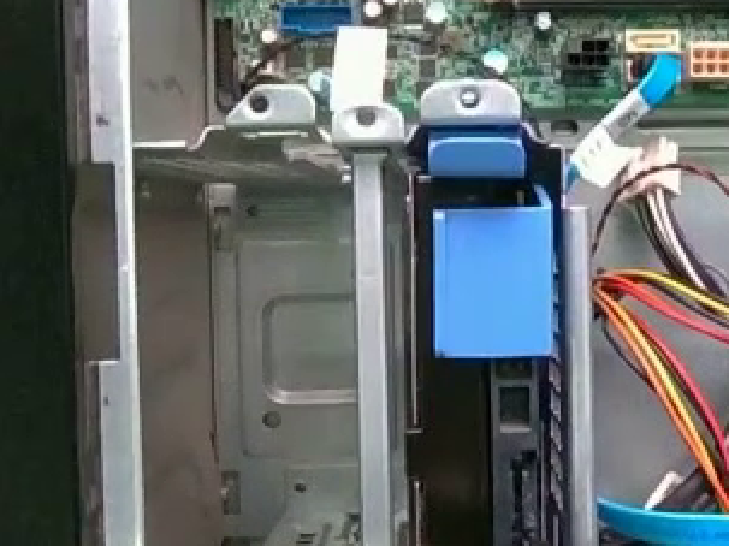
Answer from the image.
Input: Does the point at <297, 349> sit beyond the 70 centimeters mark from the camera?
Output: nope
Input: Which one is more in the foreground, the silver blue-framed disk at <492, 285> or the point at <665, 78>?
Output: the silver blue-framed disk at <492, 285>
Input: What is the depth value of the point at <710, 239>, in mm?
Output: 311 millimeters
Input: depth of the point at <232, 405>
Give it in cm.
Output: 32.9 centimeters
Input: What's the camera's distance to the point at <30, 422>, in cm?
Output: 15.8 centimeters
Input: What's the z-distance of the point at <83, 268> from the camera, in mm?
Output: 161 millimeters
